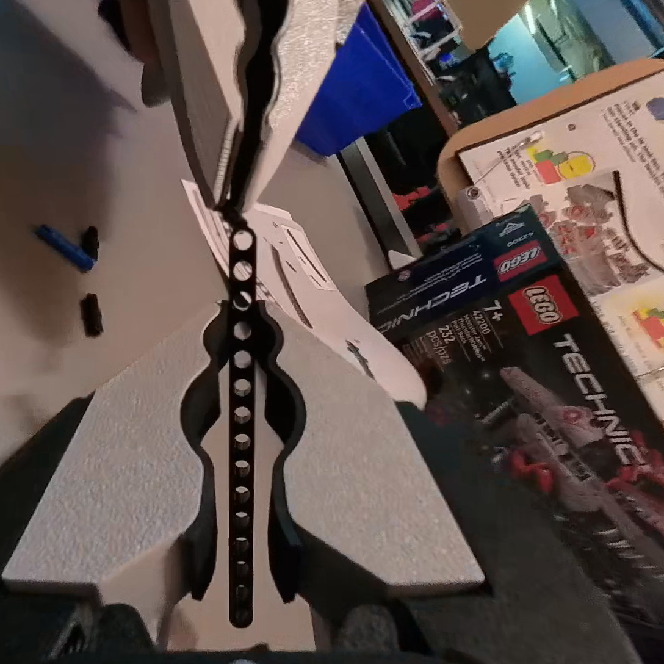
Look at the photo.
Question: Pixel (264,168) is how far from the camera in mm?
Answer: 153 mm

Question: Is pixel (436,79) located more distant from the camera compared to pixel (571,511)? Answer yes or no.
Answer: yes

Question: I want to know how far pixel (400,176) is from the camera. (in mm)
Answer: 2488 mm

